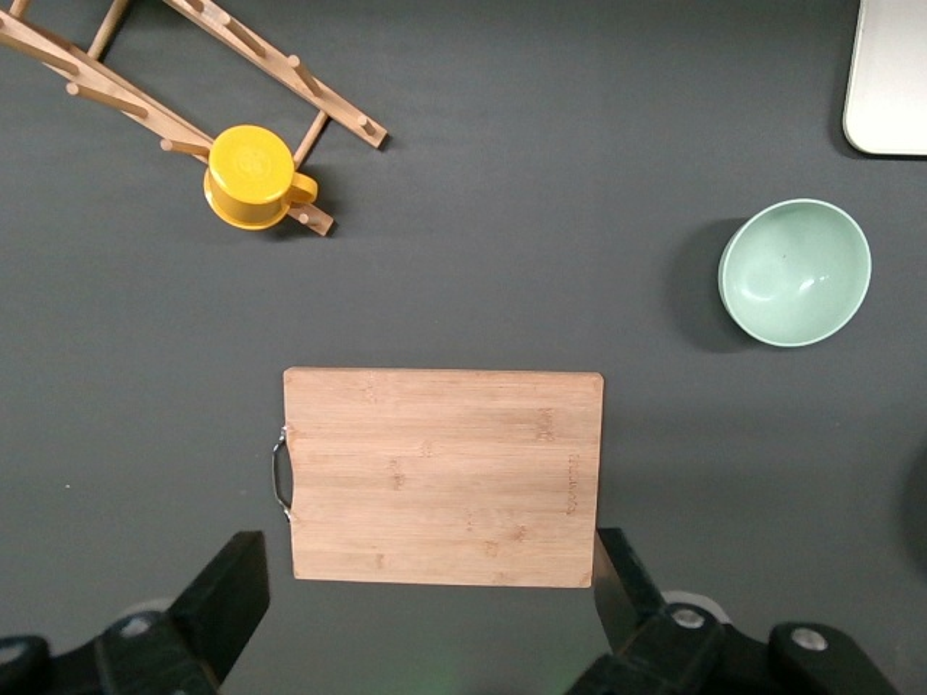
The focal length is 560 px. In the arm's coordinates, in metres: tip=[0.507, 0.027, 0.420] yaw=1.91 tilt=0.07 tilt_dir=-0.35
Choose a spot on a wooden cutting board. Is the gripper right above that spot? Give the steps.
Wooden cutting board: pixel (439, 477)
Going straight down, the gripper lands at: (476, 355)
Offset right in the image ≈ -0.040 m
Offset up in the image ≈ -0.129 m
Image right, in the arm's axes = (cos(yaw), sin(yaw)) = (cos(1.91), sin(1.91)) = (-0.333, 0.943)
Image up, in the arm's axes = (-sin(yaw), cos(yaw)) = (-0.943, -0.333)
Move = offset right * image right + offset up * image up = -0.040 * (-0.333, 0.943) + (-0.129) * (-0.943, -0.333) = (0.135, 0.005) m
New position = tip + move = (0.507, 0.027) + (0.135, 0.005) = (0.642, 0.032) m
Length of the move = sqrt(0.135^2 + 0.005^2) = 0.135 m
Lined up (within 0.02 m)? 0.135 >= 0.02, so no
